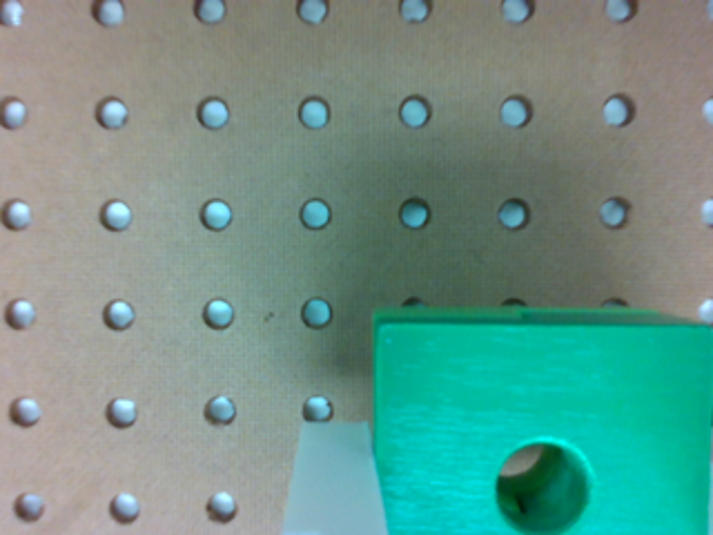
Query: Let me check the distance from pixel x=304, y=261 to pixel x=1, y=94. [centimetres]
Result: 8.4
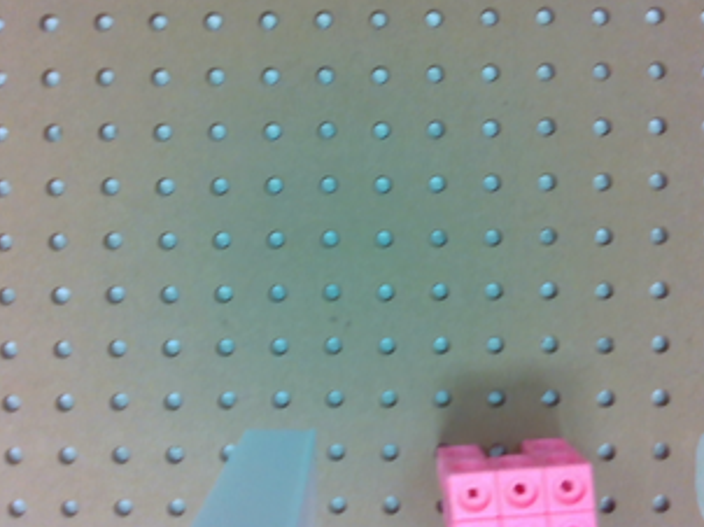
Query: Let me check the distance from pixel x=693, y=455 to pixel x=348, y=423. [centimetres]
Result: 15.9
